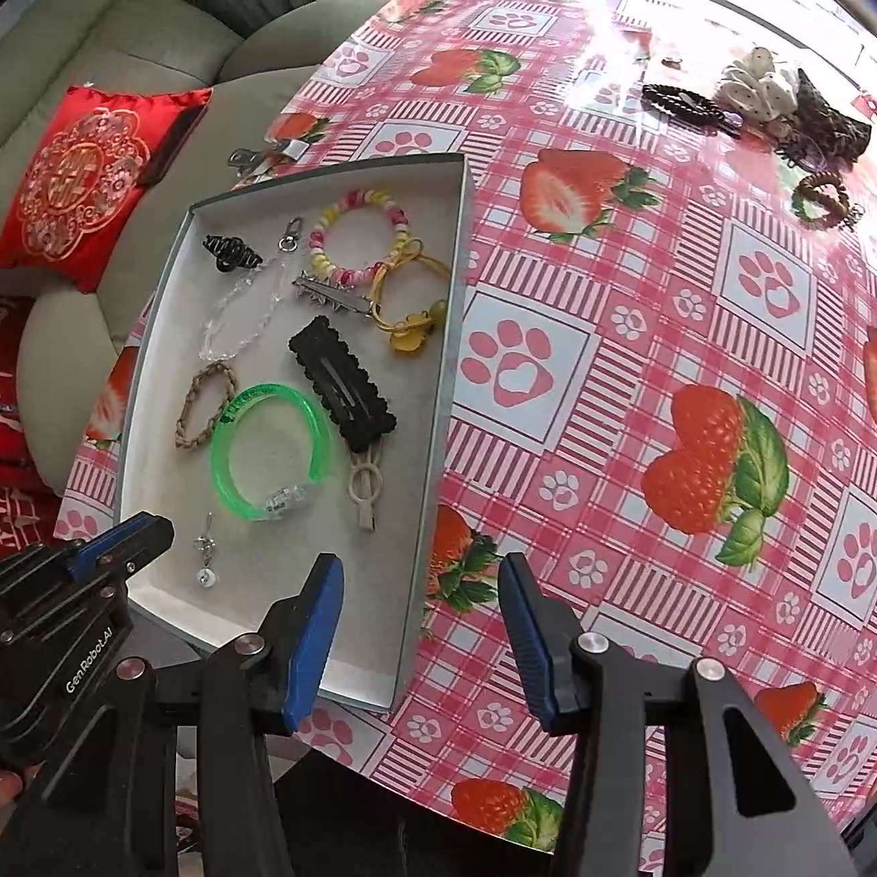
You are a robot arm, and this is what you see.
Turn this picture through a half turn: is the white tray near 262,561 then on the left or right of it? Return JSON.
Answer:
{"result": "right"}
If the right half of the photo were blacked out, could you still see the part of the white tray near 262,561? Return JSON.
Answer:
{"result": "yes"}
